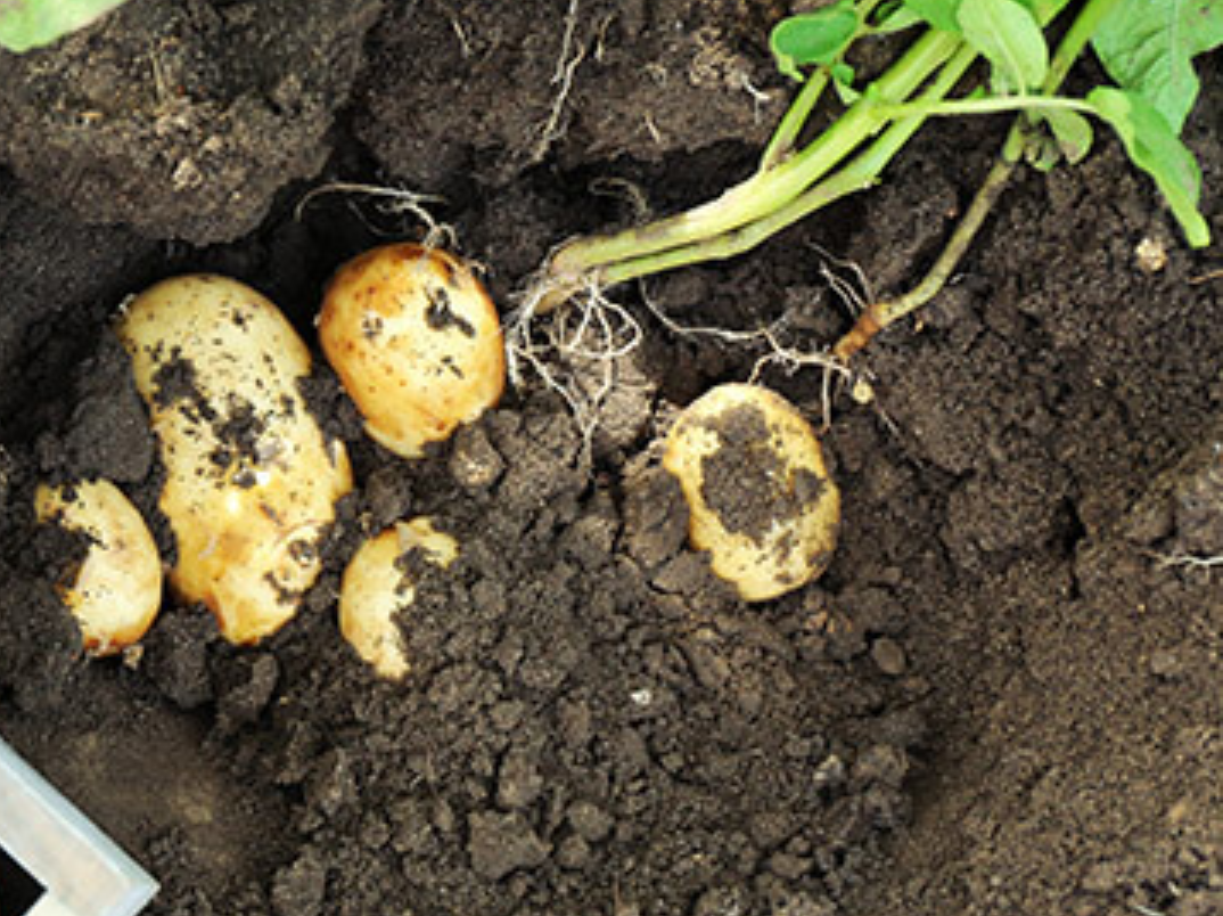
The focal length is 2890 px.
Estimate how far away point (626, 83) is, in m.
0.813
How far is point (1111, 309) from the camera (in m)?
0.839
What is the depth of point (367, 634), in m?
0.838
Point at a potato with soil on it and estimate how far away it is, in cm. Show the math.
Position in the image: (234, 449)
Edges: (196, 278), (275, 630)
Size in the image = √((275 - 196)² + (630 - 278)²) = 361 px
Physical size ≈ 10.5 cm
Distance = focal length × physical size / size in the image = 2890 × 10.5 / 361 = 84.1 cm
